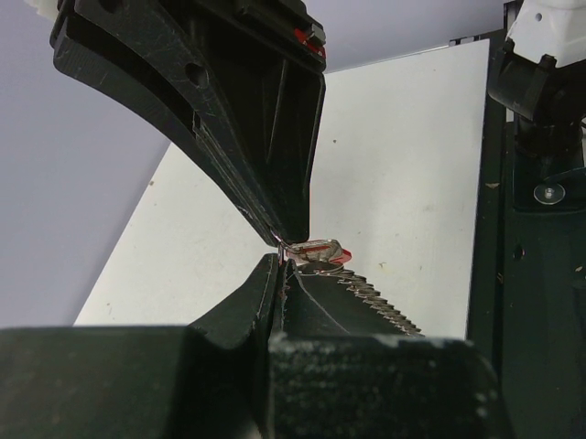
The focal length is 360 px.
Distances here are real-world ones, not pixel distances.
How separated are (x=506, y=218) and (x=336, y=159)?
276mm

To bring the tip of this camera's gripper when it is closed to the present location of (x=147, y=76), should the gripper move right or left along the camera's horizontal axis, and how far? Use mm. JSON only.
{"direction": "left", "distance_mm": 51}

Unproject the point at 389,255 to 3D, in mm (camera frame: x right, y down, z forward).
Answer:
(130, 42, 474)

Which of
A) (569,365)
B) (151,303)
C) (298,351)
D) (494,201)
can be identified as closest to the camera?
(298,351)

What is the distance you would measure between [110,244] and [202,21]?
76.0 centimetres

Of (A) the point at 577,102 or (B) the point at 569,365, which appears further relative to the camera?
(A) the point at 577,102

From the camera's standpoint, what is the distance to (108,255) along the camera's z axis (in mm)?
782

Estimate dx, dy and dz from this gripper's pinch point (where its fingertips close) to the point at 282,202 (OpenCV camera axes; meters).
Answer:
(0.001, -0.026, 0.005)

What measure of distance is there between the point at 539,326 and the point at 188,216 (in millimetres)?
593

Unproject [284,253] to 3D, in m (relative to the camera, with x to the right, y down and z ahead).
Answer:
(-0.003, 0.013, 0.154)

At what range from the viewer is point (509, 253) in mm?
407

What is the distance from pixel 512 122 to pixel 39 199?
0.799m

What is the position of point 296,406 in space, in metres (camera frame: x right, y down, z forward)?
(0.000, 0.015, 0.030)

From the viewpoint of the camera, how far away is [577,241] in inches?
14.96

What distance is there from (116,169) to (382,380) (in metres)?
0.871

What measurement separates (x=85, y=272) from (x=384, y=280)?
24.14 inches

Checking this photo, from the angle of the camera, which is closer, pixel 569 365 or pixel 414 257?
pixel 569 365

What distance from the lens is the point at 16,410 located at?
1.16 inches

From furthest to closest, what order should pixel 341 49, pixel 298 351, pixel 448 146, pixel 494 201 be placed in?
pixel 341 49
pixel 448 146
pixel 494 201
pixel 298 351

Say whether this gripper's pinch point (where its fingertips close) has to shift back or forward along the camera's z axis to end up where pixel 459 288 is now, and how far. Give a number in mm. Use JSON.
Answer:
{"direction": "forward", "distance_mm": 263}

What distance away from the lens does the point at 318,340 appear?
1.32 inches

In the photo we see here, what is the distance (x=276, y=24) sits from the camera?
14.7 centimetres

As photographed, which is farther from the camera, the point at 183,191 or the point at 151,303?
the point at 183,191

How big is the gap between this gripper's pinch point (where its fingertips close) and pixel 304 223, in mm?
25

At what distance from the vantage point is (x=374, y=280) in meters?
0.466

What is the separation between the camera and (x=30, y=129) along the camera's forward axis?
0.650m

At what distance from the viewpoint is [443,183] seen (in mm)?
491
